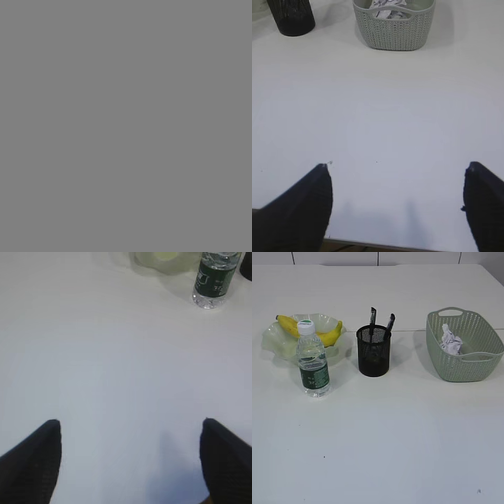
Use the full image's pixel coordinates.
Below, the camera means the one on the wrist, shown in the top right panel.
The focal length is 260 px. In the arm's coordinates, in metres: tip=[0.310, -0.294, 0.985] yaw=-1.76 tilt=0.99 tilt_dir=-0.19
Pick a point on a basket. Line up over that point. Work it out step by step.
Basket: pixel (393, 23)
Spot straight below the gripper: (395, 237)
Gap right in the picture ≈ 0.000 m
Gap up in the picture ≈ 0.345 m
Picture right, in the arm's axes = (cos(yaw), sin(yaw)) = (cos(-1.76), sin(-1.76)) = (-0.188, -0.982)
Picture up, in the arm's axes = (-sin(yaw), cos(yaw)) = (0.982, -0.188)
Move = gap right · picture right + gap up · picture up = 0.000 · (-0.188, -0.982) + 0.345 · (0.982, -0.188) = (0.339, -0.065) m
New position = tip + move = (0.310, -0.294) + (0.339, -0.065) = (0.649, -0.359) m
Distance to move = √(0.339² + (-0.065)²) = 0.345 m
Already lined up (within 0.02 m)? 0.345 ≥ 0.02, so no
